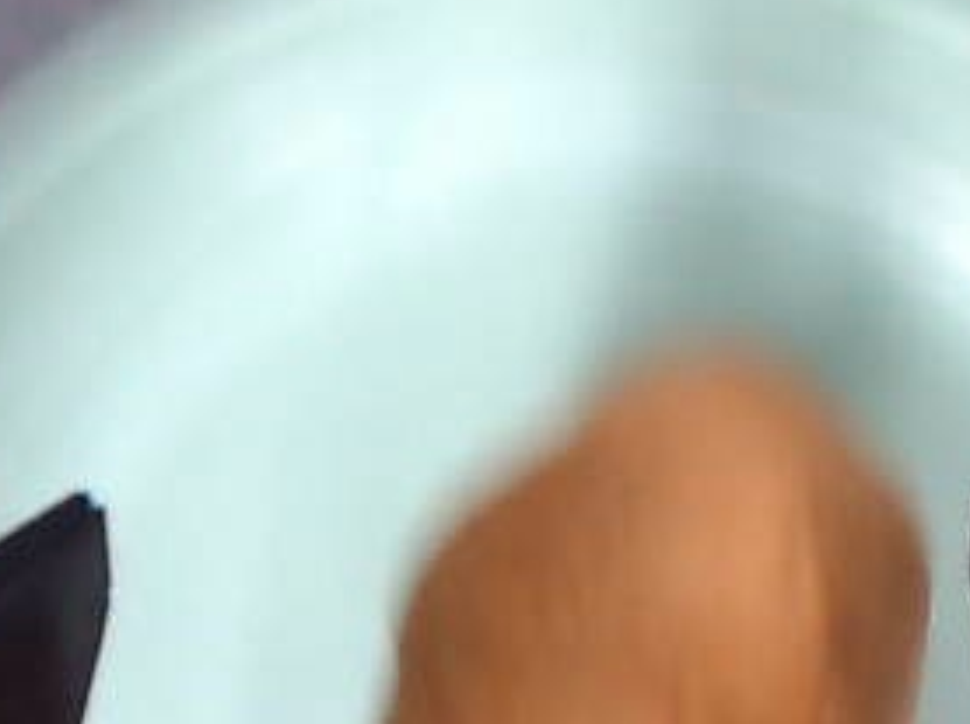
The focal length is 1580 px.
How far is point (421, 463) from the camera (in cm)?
19.4
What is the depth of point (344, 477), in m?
0.195
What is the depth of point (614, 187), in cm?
19.6
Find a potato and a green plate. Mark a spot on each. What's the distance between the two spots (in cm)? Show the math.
Potato: at (656, 694), depth: about 13.1 cm
Green plate: at (92, 348), depth: about 19.9 cm
Difference in the image plane: about 6.9 cm
Depth difference = 19.9 - 13.1 = 6.8 cm
Distance = sqrt(difference in the image plane^2 + depth difference^2) = sqrt(6.9^2 + 6.8^2) = 9.7 cm
